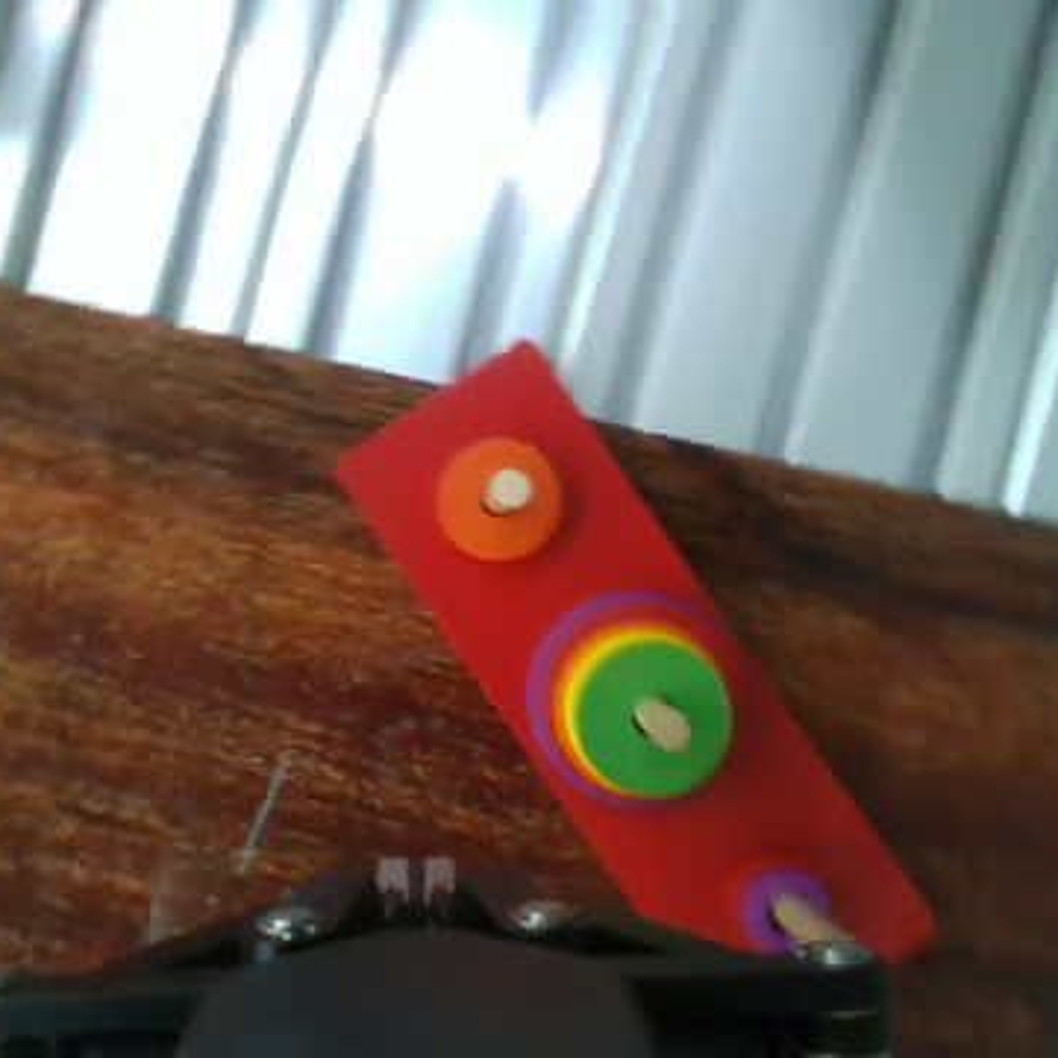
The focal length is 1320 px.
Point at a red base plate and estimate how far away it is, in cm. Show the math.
Pixel: (768, 821)
Edges: (539, 767), (727, 636)
Apparent span = √((727 − 539)² + (767 − 636)²) = 229 px
Physical span ≈ 5.5 cm
Distance from the camera = focal length × physical span ÷ apparent span = 1320 × 5.5 ÷ 229 = 31.7 cm
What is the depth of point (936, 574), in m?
0.34
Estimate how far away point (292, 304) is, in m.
0.34
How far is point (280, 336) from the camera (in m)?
0.34
